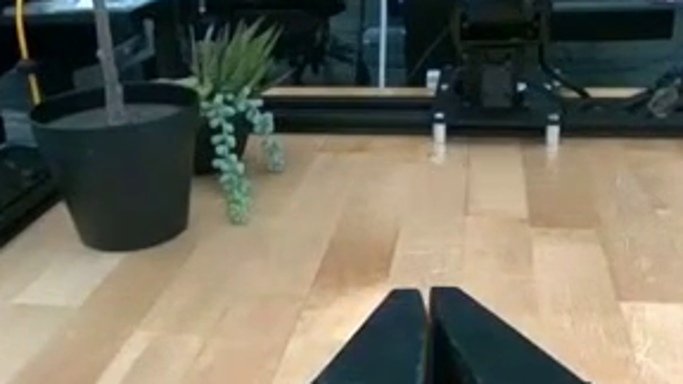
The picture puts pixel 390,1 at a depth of 108.2 cm.
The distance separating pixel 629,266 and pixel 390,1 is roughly 68.1 cm.
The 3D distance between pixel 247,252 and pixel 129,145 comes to 10.8 cm.
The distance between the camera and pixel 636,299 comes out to 45.4 cm.
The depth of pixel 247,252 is 53.1 cm.
